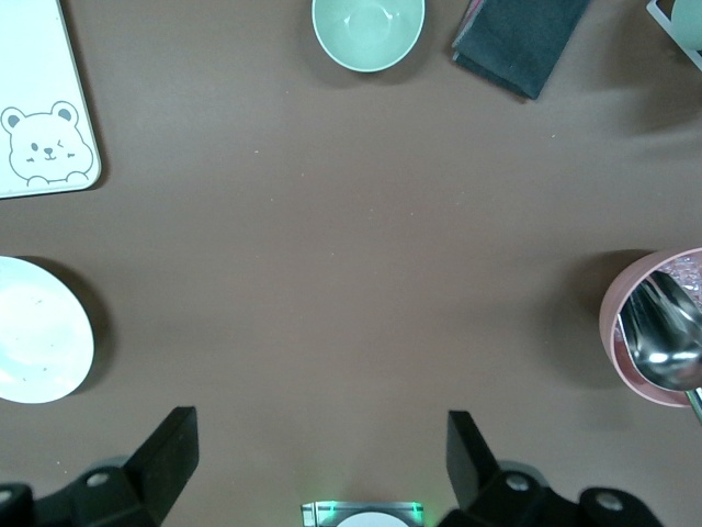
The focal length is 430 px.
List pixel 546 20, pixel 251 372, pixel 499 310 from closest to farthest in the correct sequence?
pixel 546 20 → pixel 499 310 → pixel 251 372

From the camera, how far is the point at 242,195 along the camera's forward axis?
0.560m

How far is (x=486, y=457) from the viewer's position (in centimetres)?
11.6

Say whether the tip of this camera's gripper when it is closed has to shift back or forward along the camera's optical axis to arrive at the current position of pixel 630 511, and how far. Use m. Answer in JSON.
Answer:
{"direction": "back", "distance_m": 0.072}

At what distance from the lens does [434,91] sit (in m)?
0.515

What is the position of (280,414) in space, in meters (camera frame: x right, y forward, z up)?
(-0.112, 0.646, -0.227)

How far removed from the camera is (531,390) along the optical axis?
2.011ft

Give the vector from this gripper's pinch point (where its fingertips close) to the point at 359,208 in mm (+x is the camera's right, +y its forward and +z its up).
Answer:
(18, 393, 134)

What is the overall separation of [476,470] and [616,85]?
0.551 m

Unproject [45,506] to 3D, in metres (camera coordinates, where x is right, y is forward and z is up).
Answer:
(-0.075, 0.103, -0.059)

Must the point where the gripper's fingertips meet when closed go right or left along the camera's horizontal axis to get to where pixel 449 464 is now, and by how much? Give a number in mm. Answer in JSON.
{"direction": "right", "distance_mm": 43}

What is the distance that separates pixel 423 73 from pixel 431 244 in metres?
0.212

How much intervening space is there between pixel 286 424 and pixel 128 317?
28.3cm

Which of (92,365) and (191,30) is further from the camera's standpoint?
(92,365)

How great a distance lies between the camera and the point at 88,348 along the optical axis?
601 mm

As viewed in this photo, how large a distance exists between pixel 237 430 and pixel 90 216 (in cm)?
37.9

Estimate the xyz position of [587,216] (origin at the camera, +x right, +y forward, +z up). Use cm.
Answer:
(30.1, 54.4, 6.2)

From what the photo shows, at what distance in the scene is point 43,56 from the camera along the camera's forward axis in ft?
1.722

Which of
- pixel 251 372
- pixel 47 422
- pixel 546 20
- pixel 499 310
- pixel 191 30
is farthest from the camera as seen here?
pixel 47 422

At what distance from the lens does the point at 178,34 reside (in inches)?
20.19

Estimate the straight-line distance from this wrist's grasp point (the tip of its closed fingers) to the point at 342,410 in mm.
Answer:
499

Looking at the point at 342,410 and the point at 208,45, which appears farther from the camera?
the point at 342,410

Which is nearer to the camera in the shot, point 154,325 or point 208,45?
point 208,45

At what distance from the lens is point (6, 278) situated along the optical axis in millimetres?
594

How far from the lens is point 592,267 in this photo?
0.561m

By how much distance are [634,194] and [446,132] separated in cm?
25.2

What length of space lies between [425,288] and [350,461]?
0.305 m
